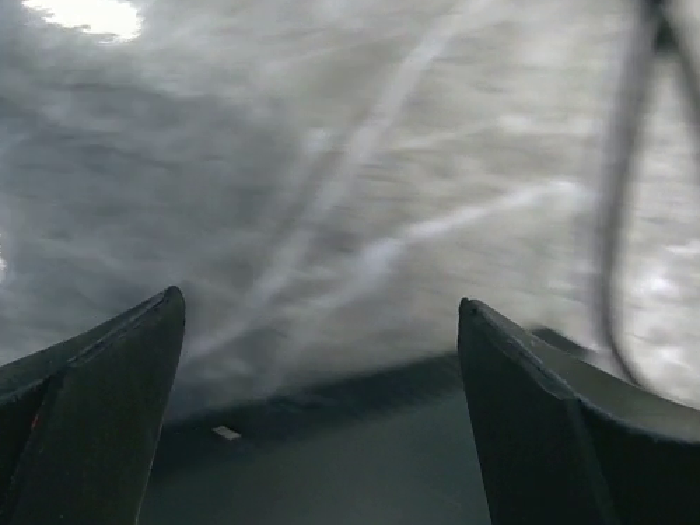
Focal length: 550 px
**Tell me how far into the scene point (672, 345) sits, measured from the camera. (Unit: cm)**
25.7 centimeters

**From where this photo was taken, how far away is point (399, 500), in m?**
0.208 meters

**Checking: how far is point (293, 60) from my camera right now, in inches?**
6.0 inches

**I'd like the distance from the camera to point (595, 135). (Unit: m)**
0.204 meters

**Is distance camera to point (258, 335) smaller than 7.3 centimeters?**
no

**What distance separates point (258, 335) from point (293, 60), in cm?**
8.3 centimeters

